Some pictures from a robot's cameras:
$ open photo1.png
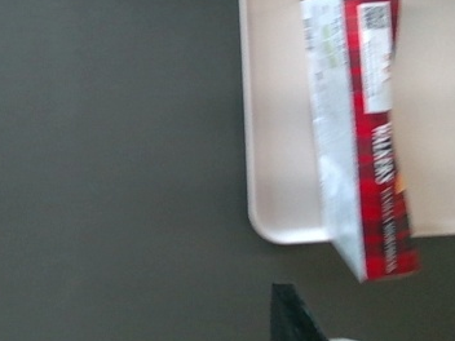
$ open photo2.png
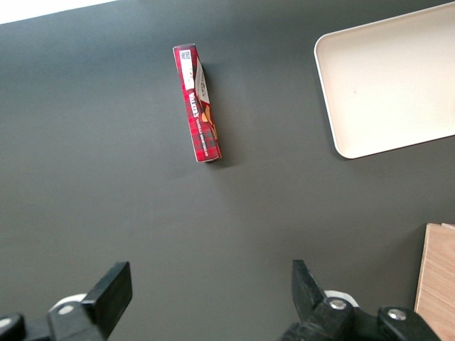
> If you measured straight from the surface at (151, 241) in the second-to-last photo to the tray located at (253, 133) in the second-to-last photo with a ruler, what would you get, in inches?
5.5 inches.
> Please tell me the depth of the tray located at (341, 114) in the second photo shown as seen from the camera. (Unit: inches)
22.9 inches.
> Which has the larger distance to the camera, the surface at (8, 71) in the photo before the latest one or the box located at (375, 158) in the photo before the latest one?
The surface at (8, 71) in the photo before the latest one.
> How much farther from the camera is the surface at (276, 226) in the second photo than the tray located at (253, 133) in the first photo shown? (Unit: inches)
5.4 inches.
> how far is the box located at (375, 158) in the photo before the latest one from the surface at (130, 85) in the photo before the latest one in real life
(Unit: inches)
8.4 inches.
